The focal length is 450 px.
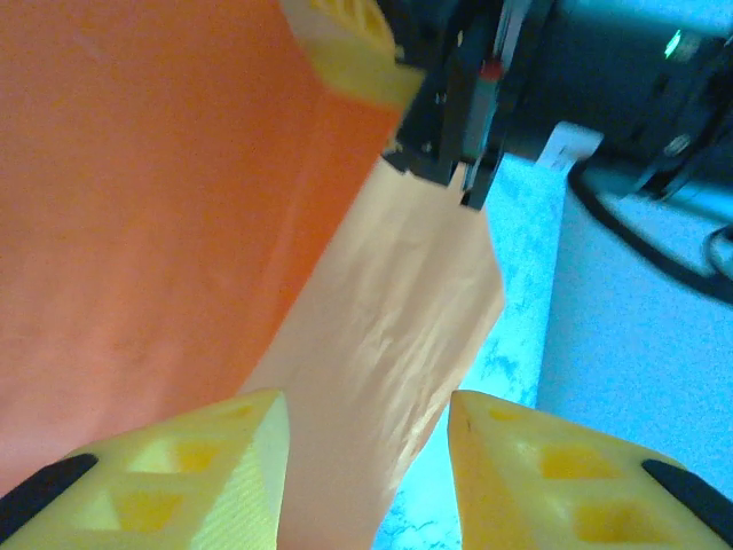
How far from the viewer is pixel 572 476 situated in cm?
7.1

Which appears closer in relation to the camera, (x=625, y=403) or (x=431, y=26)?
(x=431, y=26)

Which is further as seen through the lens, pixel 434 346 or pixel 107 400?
pixel 434 346

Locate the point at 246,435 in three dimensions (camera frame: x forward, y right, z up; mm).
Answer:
(70, -19, -26)

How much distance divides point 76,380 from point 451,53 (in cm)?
16.4

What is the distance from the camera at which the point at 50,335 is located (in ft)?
0.471

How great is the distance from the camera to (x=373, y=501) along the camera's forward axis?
30.1 centimetres

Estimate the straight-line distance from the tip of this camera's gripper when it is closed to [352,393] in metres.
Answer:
0.180

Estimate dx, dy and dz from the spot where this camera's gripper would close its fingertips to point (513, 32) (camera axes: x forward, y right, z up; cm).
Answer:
(3.2, 4.1, 9.8)

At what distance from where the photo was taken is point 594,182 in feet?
0.509

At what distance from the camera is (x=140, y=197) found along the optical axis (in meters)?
0.160

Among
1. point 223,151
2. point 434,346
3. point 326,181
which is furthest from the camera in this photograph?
point 434,346

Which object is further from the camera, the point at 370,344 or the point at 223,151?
the point at 370,344

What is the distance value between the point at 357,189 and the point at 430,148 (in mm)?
75

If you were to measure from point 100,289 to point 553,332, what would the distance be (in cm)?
51.9

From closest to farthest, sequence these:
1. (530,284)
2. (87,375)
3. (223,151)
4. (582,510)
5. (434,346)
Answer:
(582,510) → (87,375) → (223,151) → (434,346) → (530,284)

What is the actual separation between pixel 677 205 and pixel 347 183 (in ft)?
0.489

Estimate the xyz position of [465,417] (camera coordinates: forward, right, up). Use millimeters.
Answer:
(81, 18, -26)

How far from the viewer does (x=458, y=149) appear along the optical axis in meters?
0.164

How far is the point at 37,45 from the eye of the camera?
5.18 inches

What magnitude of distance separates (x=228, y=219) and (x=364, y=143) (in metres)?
0.093

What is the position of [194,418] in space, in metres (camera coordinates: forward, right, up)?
(0.076, -0.029, -0.025)

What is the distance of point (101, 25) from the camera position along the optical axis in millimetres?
144

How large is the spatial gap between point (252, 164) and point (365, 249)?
0.089 metres

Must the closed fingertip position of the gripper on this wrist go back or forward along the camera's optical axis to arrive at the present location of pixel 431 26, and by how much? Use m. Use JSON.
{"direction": "forward", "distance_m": 0.037}

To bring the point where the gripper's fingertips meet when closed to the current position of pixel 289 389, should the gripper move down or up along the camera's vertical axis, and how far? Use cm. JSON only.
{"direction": "down", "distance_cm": 3.0}

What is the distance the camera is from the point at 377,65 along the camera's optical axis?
193 millimetres
